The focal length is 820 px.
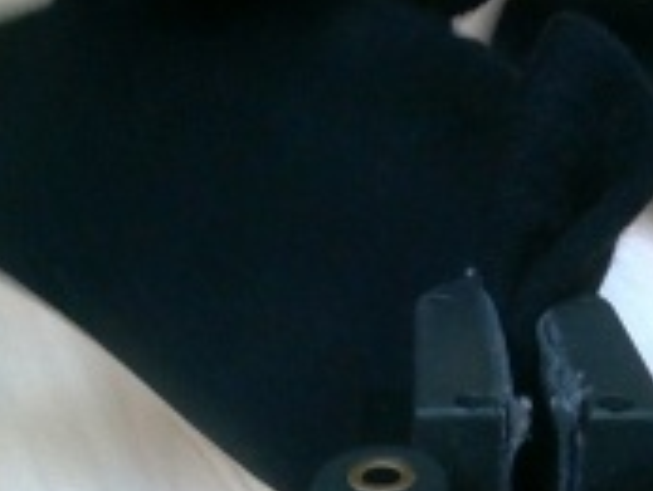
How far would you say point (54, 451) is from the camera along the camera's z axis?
8.84 inches

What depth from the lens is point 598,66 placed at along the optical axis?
10.2 centimetres

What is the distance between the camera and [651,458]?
0.067 metres

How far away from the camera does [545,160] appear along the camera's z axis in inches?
4.04

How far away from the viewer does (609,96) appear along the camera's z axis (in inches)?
4.01

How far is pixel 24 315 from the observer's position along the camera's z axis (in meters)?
0.251

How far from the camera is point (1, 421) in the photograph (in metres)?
0.233

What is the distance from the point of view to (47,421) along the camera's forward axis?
23.0cm
